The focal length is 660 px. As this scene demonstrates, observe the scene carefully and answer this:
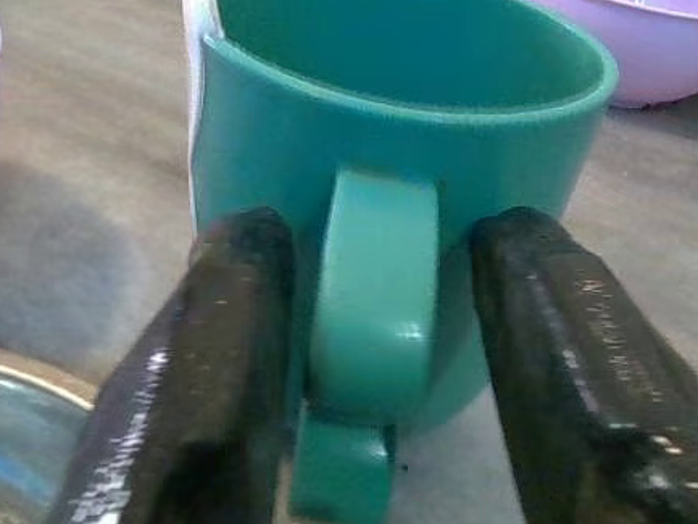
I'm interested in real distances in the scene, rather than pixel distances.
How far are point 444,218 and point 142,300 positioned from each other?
0.12 m

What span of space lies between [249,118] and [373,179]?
24 mm

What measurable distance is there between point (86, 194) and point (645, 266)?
20.3 centimetres

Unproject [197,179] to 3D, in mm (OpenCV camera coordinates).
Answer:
(-30, -16, 127)

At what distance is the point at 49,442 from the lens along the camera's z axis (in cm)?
11.8

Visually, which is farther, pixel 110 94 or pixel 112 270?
pixel 110 94

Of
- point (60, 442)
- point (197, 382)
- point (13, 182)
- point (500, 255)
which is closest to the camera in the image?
point (197, 382)

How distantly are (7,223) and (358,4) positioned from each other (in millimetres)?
135

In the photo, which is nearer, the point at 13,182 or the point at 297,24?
the point at 297,24

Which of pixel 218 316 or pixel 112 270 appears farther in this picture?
pixel 112 270

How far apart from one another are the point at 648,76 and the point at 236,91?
283mm

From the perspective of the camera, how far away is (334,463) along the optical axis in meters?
0.08

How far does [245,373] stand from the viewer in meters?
0.06

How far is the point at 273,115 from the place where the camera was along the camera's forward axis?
3.81 inches

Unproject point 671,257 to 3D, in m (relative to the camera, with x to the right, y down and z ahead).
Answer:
(0.121, -0.002, 0.240)

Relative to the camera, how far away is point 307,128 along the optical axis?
0.307 ft

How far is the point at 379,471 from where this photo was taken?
0.272 ft

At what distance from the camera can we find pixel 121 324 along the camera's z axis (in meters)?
0.18

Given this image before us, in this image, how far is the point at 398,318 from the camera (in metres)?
0.07

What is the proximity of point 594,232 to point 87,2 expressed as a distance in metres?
0.34

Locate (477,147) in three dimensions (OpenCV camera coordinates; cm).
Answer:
(1.9, -1.7, 9.2)

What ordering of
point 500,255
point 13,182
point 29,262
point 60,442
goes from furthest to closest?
point 13,182 → point 29,262 → point 60,442 → point 500,255

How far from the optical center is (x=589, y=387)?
6.0 centimetres
